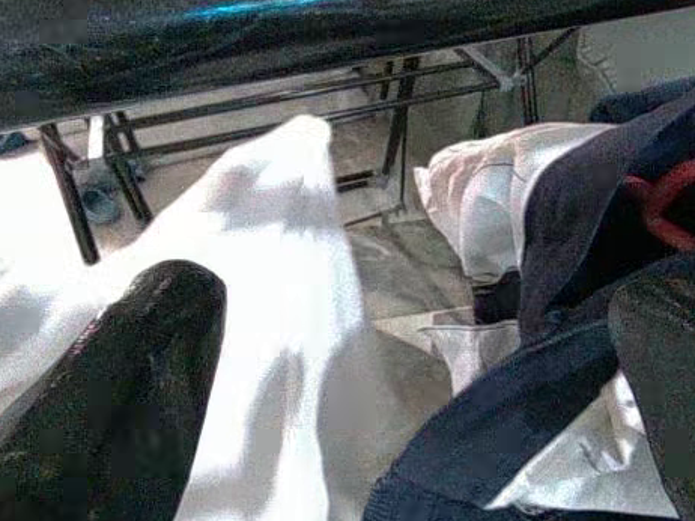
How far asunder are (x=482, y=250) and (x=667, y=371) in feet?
0.703

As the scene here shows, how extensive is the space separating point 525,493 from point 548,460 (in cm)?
1.5

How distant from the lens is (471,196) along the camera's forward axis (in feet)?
0.946

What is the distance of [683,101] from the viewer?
17.6 cm

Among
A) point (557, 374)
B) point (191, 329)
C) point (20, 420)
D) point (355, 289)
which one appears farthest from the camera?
point (355, 289)

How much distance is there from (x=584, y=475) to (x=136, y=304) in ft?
0.518

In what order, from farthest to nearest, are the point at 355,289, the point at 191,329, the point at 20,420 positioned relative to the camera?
the point at 355,289
the point at 191,329
the point at 20,420

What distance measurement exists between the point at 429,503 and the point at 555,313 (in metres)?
0.079

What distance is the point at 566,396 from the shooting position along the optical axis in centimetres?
17.8

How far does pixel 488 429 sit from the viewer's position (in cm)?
19.4

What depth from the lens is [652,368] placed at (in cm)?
8.7

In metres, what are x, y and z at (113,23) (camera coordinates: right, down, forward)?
(-0.036, -0.037, 0.096)

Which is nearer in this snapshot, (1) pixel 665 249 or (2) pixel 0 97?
(2) pixel 0 97

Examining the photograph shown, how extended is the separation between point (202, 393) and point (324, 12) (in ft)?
0.216

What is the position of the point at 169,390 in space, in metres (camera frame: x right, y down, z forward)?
(-0.022, 0.016, 0.078)

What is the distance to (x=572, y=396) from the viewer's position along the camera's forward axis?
0.178 meters

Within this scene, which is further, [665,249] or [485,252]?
[485,252]

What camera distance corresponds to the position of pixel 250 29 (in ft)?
0.335

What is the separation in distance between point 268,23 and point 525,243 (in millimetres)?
167

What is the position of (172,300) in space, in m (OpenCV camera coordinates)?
(-0.024, 0.005, 0.084)

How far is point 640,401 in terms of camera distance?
3.62 inches

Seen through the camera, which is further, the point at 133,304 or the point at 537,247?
the point at 537,247

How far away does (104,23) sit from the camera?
0.314 ft
